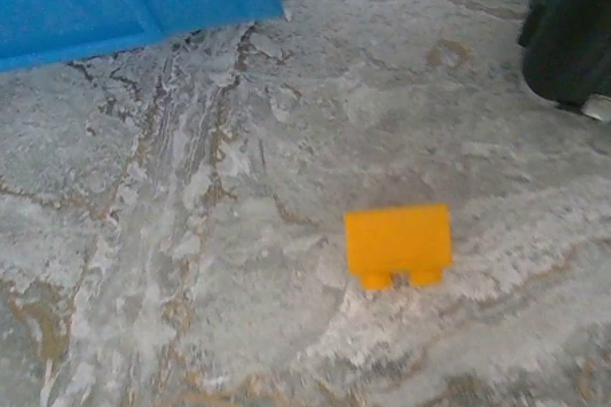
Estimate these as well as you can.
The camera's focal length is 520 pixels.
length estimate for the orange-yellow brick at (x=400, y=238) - 3 cm
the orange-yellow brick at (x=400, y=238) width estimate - 2 cm
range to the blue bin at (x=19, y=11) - 15 cm
